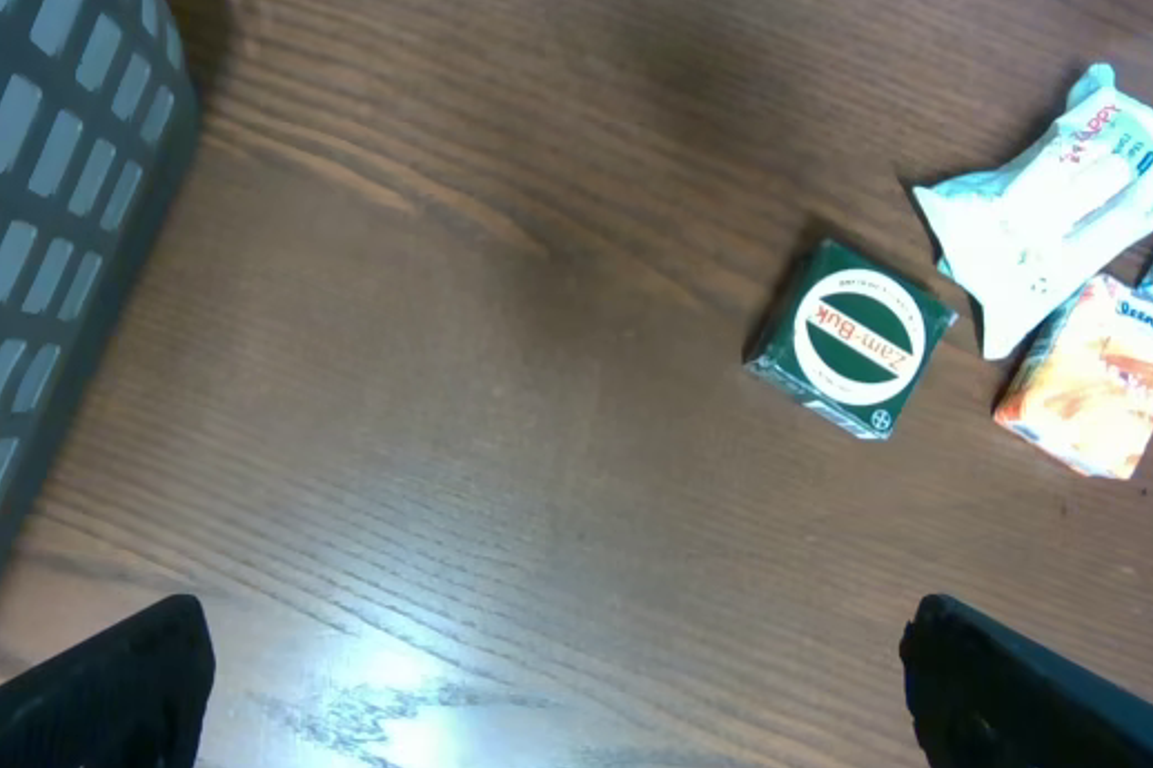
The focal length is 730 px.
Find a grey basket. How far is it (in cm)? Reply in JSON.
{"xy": [18, 114], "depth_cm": 19.6}
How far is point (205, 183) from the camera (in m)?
0.32
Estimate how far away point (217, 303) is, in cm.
31.1
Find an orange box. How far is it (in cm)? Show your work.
Position in the image: (1091, 390)
Edges: (1055, 456), (1147, 300)
Span in the image = √((1147 − 1055)² + (456 − 300)²) = 181 px
Actual span ≈ 7.6 cm
Depth = focal length × actual span ÷ span in the image = 730 × 7.6 ÷ 181 = 30.7 cm
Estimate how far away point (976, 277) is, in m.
0.31
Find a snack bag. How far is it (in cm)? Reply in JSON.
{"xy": [1038, 221], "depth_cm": 30.1}
